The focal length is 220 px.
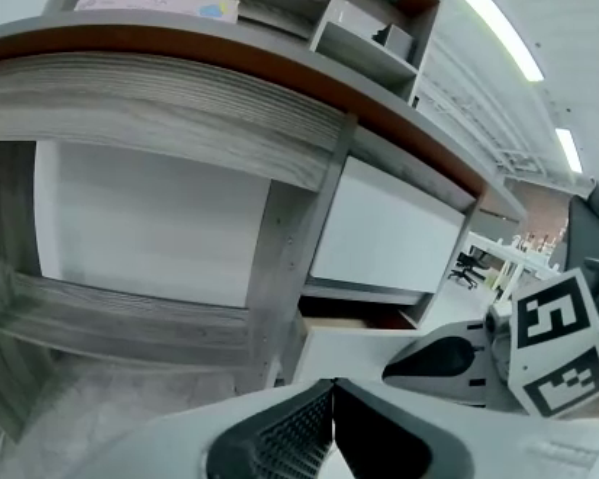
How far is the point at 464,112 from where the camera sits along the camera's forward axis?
284.5cm

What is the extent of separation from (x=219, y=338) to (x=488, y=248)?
98.36 inches

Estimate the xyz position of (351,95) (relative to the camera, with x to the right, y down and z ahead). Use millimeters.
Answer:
(34, -106, 145)

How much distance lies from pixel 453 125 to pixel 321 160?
14.695 ft

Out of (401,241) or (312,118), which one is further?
(401,241)

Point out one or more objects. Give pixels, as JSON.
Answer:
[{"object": "drawer", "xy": [363, 336]}]

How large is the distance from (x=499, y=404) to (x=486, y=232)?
2481 mm

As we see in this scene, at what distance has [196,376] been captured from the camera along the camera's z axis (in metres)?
0.599

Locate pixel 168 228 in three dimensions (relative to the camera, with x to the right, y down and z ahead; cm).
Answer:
(-31.5, -3.2, 50.9)

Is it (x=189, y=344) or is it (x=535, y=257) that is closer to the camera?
(x=189, y=344)

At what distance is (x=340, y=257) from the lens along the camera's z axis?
225 mm

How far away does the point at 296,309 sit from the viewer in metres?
0.239

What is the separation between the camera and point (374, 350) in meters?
0.196

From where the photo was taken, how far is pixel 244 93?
0.159 metres

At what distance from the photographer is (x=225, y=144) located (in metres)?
0.169

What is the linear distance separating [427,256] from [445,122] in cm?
428.2

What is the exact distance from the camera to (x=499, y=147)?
3089mm
